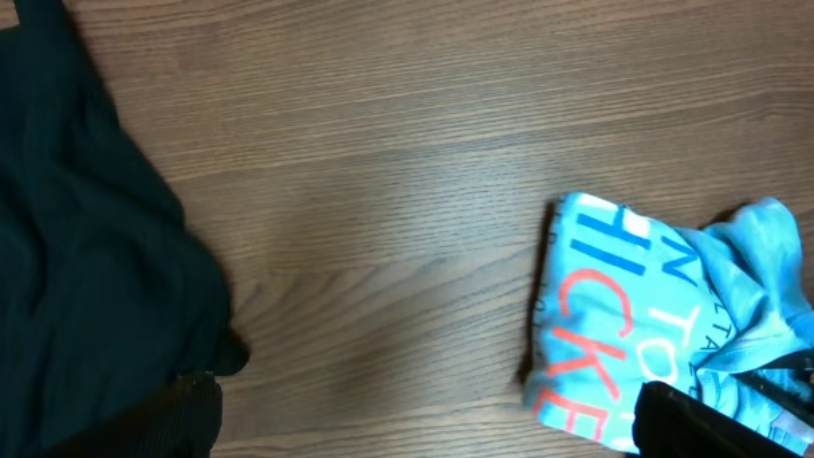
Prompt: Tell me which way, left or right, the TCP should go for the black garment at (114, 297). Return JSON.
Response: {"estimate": "left"}

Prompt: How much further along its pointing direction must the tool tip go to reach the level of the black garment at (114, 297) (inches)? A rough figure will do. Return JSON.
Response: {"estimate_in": 7}

